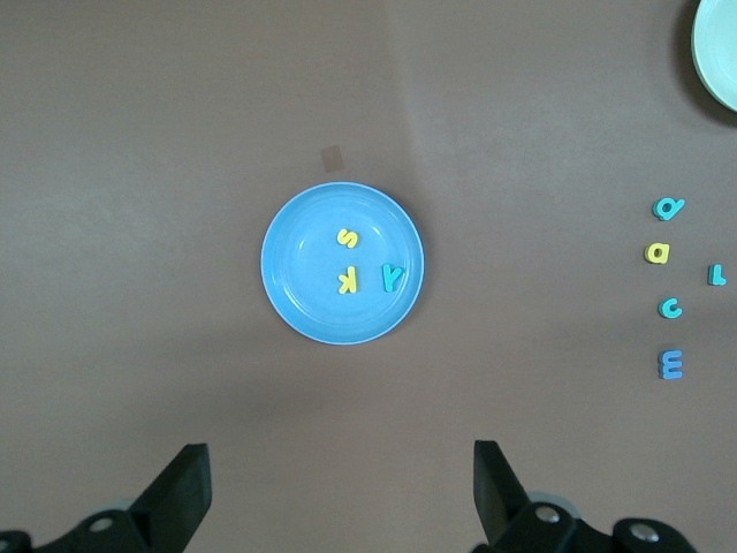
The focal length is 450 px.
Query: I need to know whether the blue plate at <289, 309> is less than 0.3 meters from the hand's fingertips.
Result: nope
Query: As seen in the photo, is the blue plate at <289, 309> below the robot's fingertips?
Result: nope
